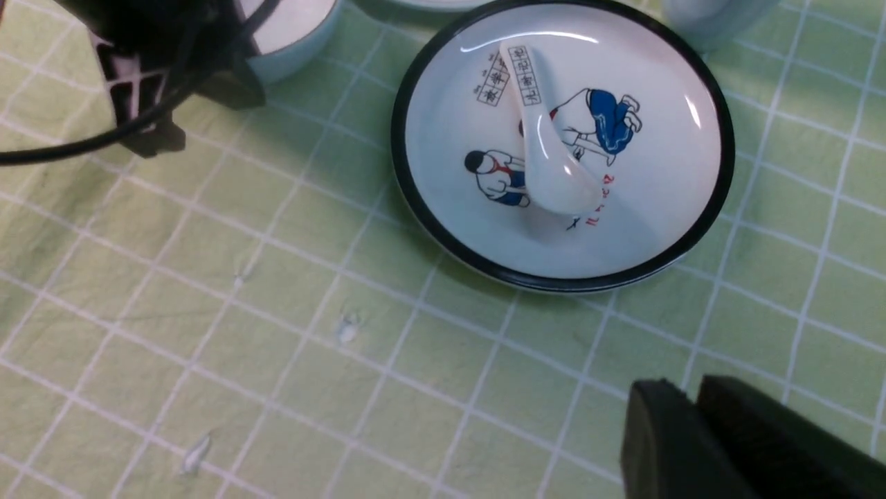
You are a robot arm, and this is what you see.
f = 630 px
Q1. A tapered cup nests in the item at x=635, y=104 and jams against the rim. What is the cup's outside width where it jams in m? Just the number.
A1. 0.17

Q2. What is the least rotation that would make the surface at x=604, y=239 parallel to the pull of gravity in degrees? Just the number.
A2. 79

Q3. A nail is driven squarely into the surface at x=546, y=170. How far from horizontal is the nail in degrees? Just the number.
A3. 75

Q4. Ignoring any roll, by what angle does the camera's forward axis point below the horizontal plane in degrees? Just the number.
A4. 70

